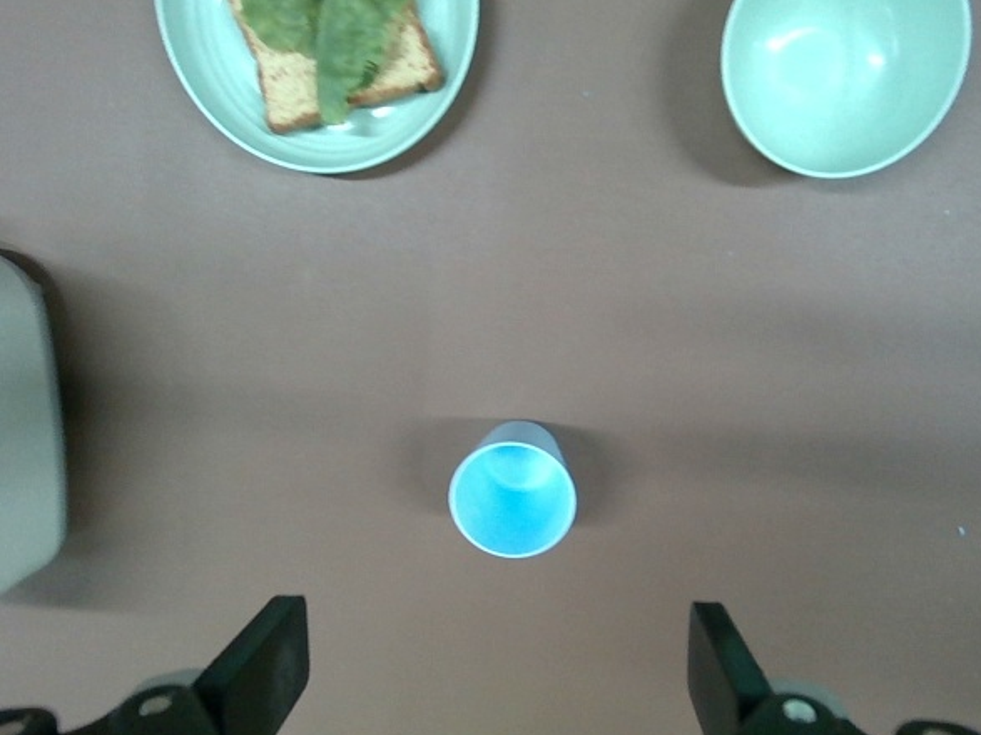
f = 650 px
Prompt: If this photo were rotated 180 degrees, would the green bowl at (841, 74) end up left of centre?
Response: yes

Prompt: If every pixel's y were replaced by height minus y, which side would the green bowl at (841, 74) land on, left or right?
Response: right

